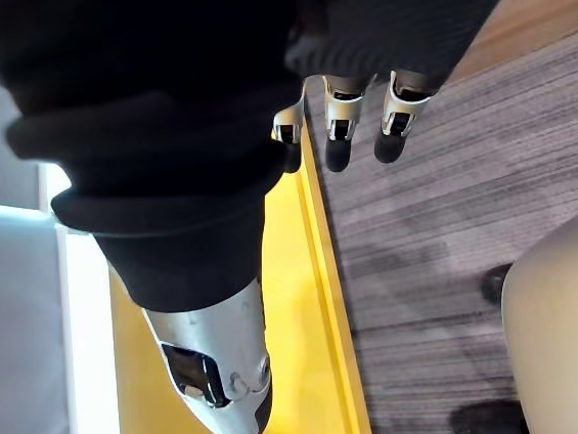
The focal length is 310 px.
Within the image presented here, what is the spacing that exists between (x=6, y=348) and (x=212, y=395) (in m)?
0.950

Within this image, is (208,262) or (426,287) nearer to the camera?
(208,262)

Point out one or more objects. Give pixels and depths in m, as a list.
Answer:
- wood-grain floor (432, 236): 0.558 m

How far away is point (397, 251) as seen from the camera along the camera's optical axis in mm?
579

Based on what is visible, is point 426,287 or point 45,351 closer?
point 426,287

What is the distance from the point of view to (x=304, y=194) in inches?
18.17

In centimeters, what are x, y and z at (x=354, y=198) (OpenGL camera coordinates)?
(13.5, 3.9, -63.6)

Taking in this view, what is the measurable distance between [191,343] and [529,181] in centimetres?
61.5

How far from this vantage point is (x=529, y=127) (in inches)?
20.83

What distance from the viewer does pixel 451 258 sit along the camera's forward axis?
53.8cm

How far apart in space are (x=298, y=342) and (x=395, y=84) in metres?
0.354

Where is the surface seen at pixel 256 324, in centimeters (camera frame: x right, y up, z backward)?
(-0.9, -3.0, -8.4)

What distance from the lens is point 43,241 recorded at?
883 millimetres

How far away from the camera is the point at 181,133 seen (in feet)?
0.164

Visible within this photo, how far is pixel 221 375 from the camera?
8.3 centimetres

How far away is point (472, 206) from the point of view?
542 mm

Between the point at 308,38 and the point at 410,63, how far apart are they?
1.08 inches

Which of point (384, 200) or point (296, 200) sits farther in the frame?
point (384, 200)
